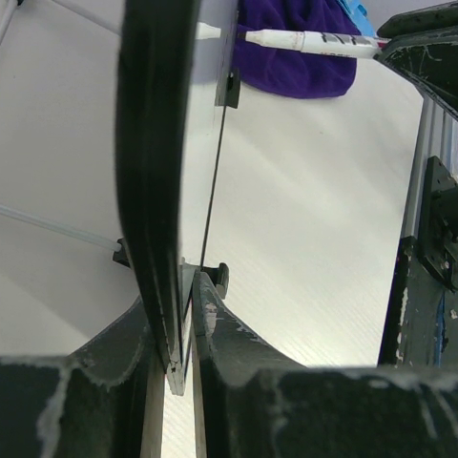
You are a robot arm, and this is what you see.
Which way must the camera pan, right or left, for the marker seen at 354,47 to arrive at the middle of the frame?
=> right
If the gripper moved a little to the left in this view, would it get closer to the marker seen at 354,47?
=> no
